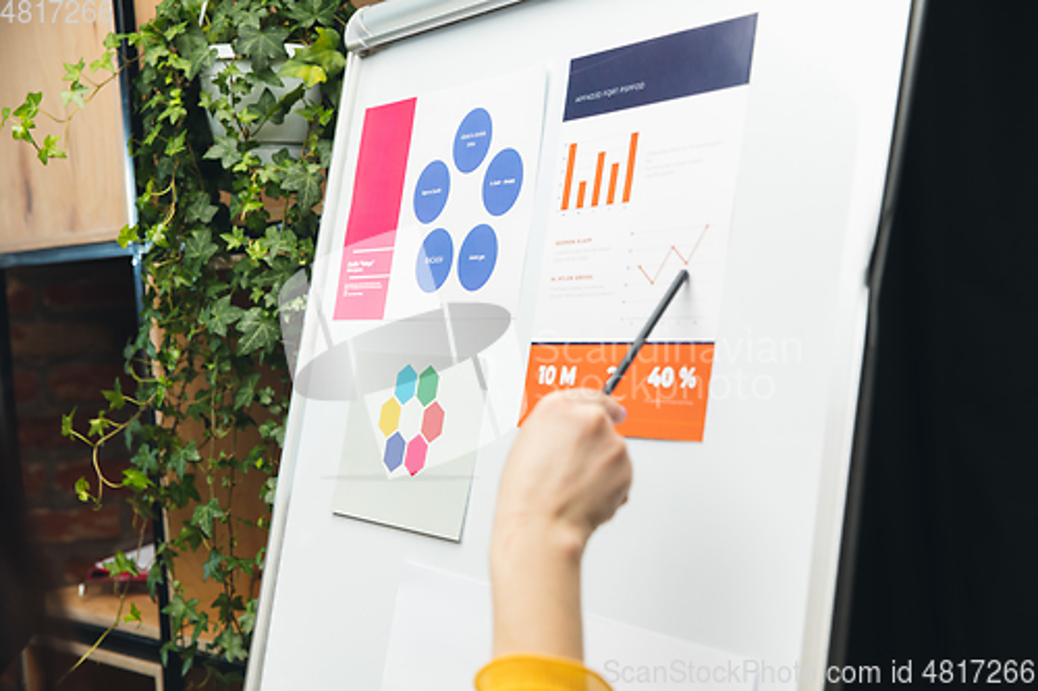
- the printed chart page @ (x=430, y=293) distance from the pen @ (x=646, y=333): 8.1 inches
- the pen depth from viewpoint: 24.7 inches
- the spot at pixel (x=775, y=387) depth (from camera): 23.0 inches
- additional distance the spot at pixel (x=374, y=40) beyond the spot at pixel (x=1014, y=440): 11.9 inches
